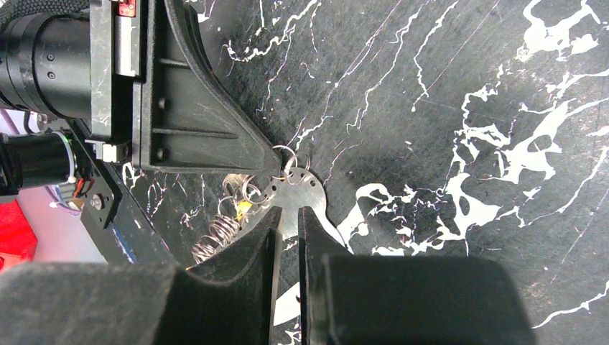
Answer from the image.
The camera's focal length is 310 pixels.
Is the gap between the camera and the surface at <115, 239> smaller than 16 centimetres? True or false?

false

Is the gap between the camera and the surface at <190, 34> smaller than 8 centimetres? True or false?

false

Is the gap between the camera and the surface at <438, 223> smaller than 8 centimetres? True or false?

false

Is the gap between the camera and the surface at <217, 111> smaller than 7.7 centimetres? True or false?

false

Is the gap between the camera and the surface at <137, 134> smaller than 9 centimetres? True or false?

false

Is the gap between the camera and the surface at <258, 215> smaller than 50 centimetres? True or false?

true

